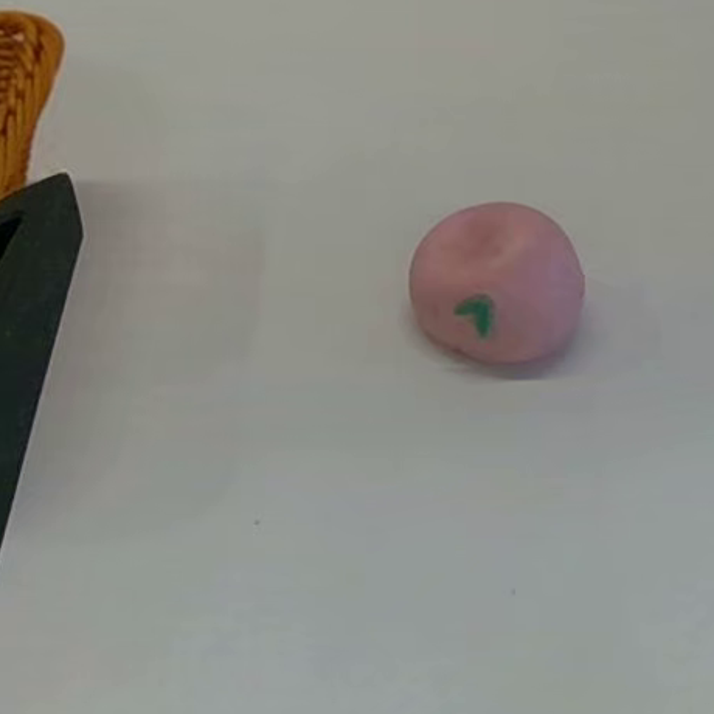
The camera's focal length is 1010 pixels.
Operator: Give me the range from the camera to the peach at (x=497, y=281). [m]
Robot: The peach at (x=497, y=281) sits about 0.347 m away.
Operator: What width must the gripper clear to close on the peach at (x=497, y=281)? [m]
Robot: Best guess: 0.063 m.
